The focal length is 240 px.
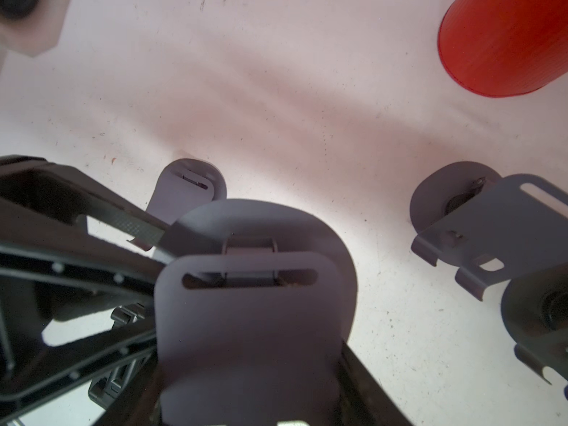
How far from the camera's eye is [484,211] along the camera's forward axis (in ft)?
0.584

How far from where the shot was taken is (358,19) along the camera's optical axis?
25.9 cm

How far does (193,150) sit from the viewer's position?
0.847ft

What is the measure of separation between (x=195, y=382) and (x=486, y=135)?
0.293 m

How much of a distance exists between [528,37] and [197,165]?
0.276 meters

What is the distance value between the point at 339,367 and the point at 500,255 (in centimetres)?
16.9

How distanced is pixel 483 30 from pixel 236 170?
8.85 inches

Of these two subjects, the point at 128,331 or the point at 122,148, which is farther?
the point at 122,148

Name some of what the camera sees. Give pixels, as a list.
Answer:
- grey phone stand (250,325)

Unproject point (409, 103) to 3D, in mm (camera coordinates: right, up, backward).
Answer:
(118, 98, -250)

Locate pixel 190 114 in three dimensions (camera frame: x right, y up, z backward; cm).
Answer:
(-10.5, 10.2, -26.2)

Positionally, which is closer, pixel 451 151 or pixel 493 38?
pixel 493 38

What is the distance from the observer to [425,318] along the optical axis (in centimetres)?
23.6

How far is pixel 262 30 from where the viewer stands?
0.264 meters

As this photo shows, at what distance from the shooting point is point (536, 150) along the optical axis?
242 mm

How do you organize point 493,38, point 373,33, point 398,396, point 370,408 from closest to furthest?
point 370,408 < point 493,38 < point 398,396 < point 373,33

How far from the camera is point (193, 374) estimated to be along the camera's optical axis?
0.077 meters

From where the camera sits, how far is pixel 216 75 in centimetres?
26.3
